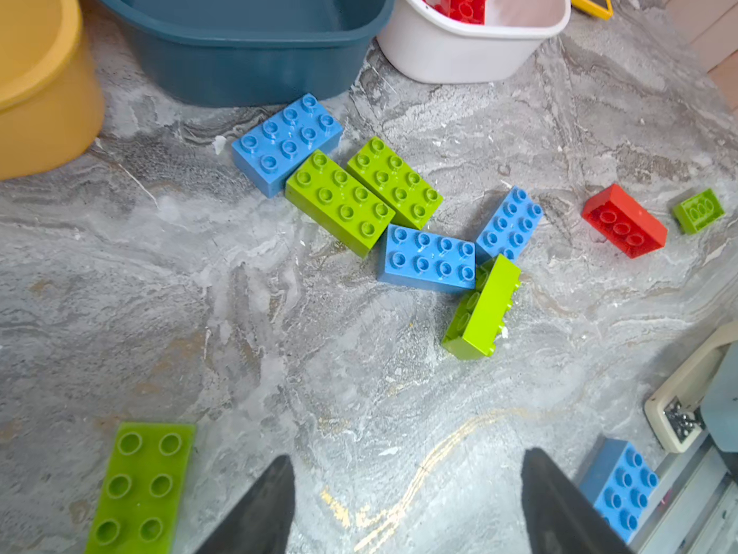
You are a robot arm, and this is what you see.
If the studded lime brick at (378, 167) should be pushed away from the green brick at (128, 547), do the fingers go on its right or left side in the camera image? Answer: left
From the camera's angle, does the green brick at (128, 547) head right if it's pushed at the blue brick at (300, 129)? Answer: yes
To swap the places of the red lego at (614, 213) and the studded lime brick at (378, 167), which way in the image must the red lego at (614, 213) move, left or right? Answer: left
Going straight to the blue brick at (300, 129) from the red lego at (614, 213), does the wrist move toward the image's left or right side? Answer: left
